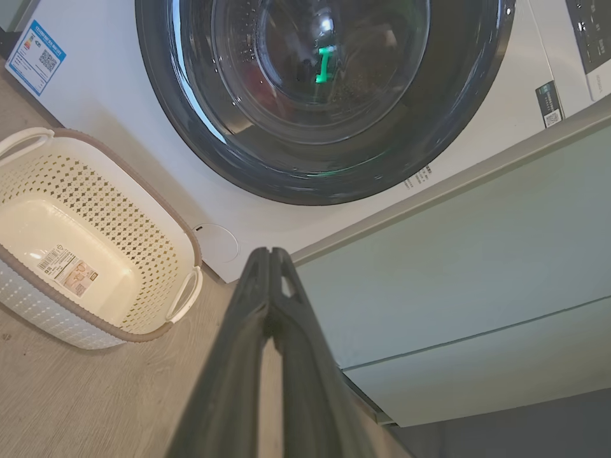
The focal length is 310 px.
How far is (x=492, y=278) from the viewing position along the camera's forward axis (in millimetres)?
686

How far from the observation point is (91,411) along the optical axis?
0.430m

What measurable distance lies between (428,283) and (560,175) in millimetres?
312

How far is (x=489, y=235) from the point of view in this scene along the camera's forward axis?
619mm

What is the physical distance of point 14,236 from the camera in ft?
1.400

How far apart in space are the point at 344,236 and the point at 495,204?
275 mm

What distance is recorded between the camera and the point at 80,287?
1.576ft

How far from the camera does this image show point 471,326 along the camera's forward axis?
2.589 ft

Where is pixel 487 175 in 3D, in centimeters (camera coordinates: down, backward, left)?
(-9.0, -54.6, -30.5)

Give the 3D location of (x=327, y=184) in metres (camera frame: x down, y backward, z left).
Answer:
(-0.075, -0.532, -0.036)

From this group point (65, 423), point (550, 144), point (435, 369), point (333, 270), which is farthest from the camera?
point (435, 369)

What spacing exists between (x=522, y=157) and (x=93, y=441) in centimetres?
78.2

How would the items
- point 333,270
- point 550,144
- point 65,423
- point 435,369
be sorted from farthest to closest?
point 435,369, point 333,270, point 550,144, point 65,423

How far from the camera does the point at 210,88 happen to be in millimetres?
475

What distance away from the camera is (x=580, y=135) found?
0.493 metres

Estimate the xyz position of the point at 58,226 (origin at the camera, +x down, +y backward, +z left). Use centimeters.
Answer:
(-0.4, -49.1, 41.9)

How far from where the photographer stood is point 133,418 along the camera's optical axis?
1.567ft

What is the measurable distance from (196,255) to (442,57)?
0.483 metres

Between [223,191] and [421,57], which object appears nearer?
[421,57]

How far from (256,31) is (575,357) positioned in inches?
42.02

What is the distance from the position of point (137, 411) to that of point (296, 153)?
1.630 feet

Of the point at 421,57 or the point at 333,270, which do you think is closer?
the point at 421,57

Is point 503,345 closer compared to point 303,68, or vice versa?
point 303,68
